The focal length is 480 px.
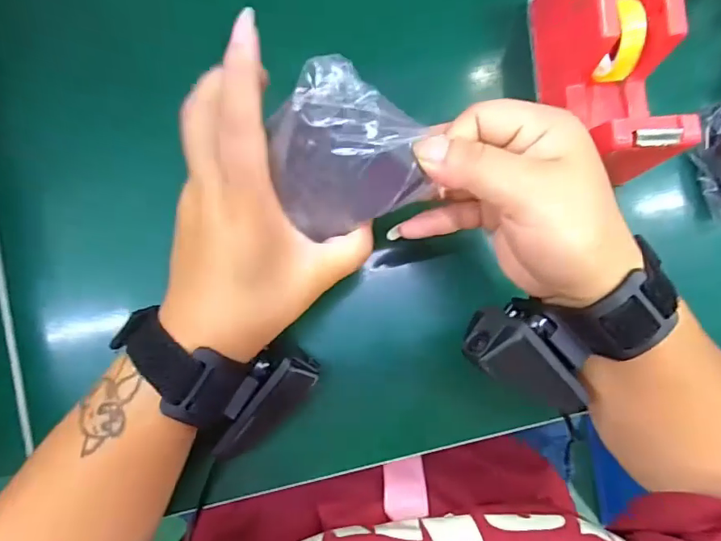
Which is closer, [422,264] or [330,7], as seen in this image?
[422,264]

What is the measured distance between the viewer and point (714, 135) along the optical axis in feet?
0.989

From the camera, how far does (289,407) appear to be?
0.987 ft

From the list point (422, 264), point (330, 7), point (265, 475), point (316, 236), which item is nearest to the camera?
point (316, 236)

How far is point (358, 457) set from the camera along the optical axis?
0.308m

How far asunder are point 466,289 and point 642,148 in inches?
5.19

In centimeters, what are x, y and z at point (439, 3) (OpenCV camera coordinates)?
(6.2, -20.9, 38.0)

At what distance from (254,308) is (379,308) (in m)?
0.124

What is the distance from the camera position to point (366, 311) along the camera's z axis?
323 mm

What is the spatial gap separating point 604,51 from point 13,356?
14.86 inches

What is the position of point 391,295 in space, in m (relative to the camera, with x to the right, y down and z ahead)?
(0.021, 0.017, 0.326)

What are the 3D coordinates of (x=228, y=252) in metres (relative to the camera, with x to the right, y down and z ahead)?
(-0.056, -0.007, 0.206)

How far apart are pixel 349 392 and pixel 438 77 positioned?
0.261 m

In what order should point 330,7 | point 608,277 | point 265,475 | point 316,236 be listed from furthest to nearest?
1. point 330,7
2. point 265,475
3. point 316,236
4. point 608,277

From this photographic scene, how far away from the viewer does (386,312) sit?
0.326 m

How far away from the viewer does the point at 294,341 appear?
30.5 centimetres

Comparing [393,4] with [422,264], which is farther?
[393,4]

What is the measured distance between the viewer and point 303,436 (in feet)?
0.991

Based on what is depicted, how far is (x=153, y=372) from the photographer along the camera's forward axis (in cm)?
21.6

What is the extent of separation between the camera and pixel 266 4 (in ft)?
1.186

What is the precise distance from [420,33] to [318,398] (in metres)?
0.293

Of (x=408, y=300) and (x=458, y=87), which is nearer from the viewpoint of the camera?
(x=408, y=300)

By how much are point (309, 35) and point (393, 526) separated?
343 millimetres
